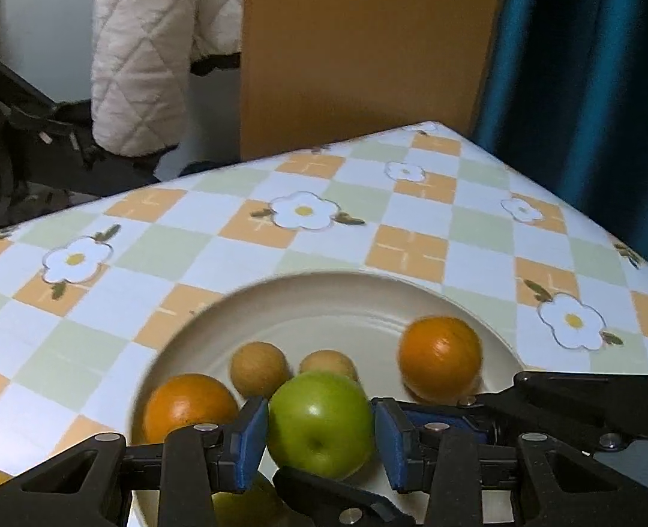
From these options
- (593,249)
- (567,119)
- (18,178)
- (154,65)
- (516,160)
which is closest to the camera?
(593,249)

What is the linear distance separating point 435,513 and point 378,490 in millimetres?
129

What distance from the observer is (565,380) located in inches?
6.19

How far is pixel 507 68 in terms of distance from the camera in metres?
0.504

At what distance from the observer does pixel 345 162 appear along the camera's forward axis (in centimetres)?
43.6

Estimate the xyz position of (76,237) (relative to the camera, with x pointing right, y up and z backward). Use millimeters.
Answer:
(-197, 24, -321)

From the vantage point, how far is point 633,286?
0.323 m

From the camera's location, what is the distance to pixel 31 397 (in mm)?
206

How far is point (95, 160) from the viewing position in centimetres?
88.4

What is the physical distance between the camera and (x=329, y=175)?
413mm

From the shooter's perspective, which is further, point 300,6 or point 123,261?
point 300,6

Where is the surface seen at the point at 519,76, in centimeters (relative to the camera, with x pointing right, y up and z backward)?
(24.9, 24.5, -50.3)

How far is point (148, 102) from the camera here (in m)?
0.640

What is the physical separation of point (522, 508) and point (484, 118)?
574 millimetres

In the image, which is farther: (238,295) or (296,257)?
(296,257)

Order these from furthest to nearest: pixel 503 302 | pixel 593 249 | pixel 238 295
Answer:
pixel 593 249, pixel 503 302, pixel 238 295

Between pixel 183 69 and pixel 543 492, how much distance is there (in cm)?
73.5

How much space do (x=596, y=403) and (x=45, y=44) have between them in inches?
54.63

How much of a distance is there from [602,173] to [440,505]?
1.728 feet

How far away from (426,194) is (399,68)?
0.228 m

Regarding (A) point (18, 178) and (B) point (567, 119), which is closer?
(B) point (567, 119)

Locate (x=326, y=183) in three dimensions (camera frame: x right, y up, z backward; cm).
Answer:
(0.2, 7.1, -39.9)

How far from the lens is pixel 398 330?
0.831ft
